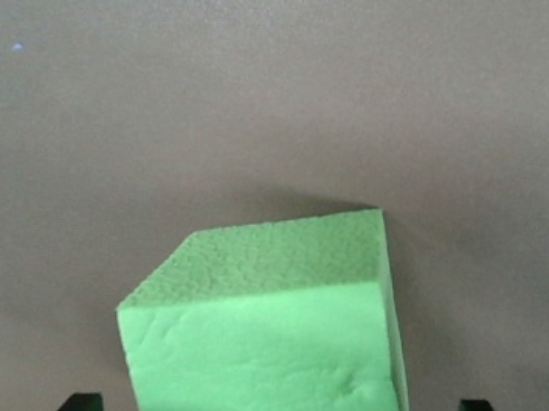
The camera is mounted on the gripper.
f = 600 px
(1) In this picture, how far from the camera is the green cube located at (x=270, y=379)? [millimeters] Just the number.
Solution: 135
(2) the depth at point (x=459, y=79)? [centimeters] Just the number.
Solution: 17.1
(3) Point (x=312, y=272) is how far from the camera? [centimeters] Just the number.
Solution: 13.9
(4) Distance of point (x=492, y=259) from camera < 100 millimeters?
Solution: nope
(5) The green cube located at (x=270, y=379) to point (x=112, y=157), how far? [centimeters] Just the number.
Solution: 9.4
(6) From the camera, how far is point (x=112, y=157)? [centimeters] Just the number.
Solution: 19.3
